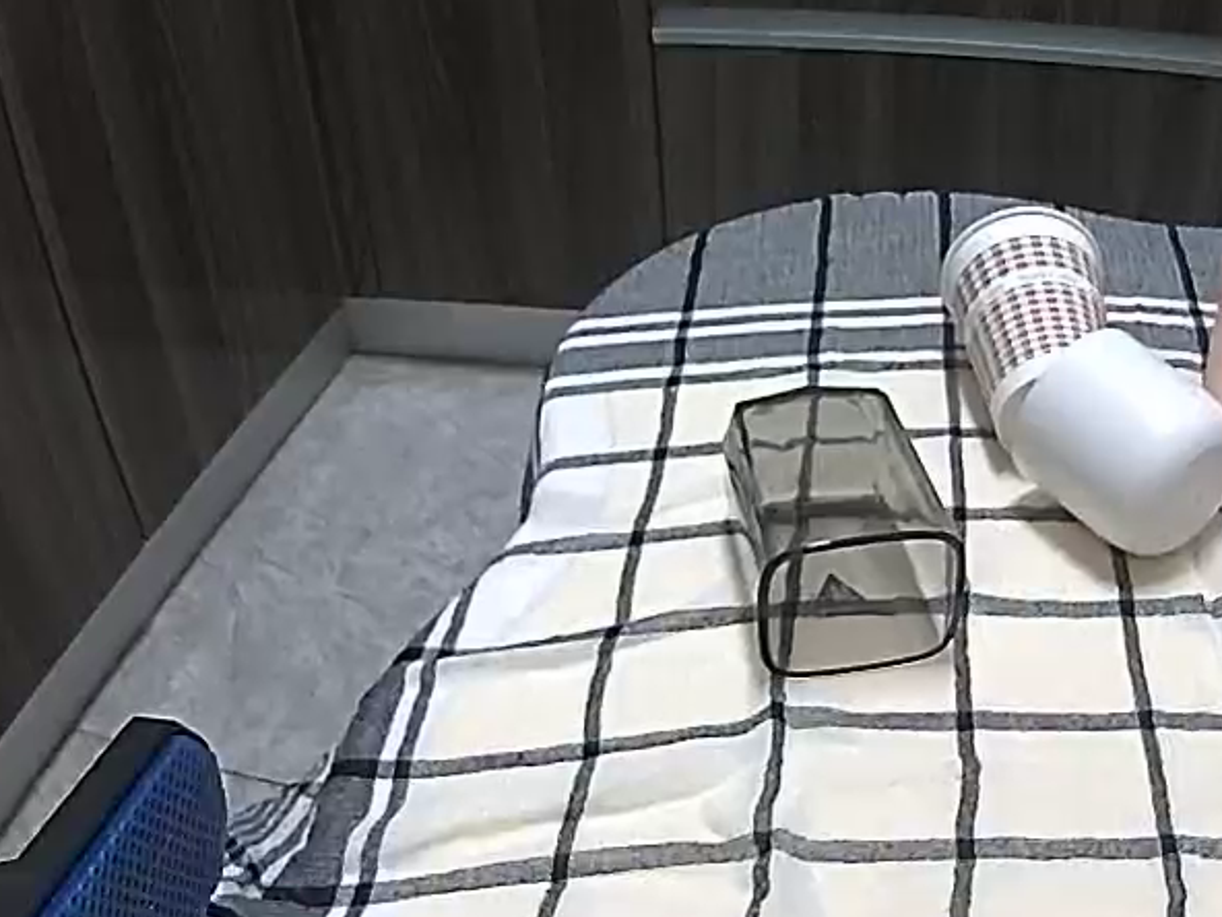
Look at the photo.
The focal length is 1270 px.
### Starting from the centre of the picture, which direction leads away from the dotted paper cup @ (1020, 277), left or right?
left

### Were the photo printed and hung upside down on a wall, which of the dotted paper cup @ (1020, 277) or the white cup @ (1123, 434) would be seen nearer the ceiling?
the white cup

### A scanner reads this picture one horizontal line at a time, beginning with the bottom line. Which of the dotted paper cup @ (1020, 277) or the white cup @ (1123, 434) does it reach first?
the white cup

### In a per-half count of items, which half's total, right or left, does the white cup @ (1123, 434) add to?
right

